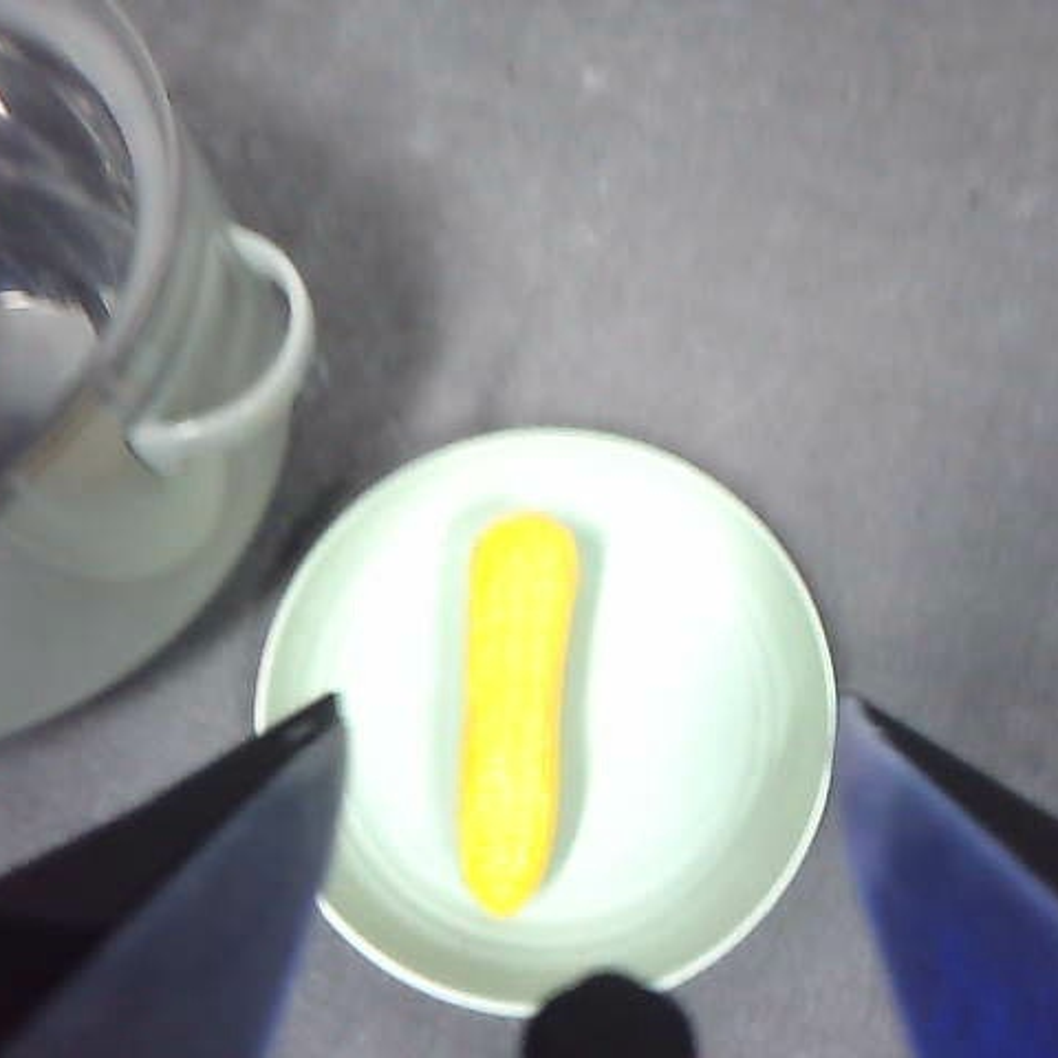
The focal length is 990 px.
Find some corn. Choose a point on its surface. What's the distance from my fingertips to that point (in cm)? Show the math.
Where the fingertips would meet: at (592, 718), depth ≈ 13.4 cm
Corn: at (512, 706), depth ≈ 32.7 cm
Forward = object depth - fingertip depth = 32.7 - 13.4 = 19.3 cm
Right of the fingertips ≈ -2.6 cm
Down from the fingertips ≈ 3.4 cm
Straight-line distance = √(forward² + right² + down²) = √(19.3² + (-2.6)² + 3.4²) = 19.8 cm
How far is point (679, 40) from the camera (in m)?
0.50
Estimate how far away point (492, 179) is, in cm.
46.1
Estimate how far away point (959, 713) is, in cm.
37.2
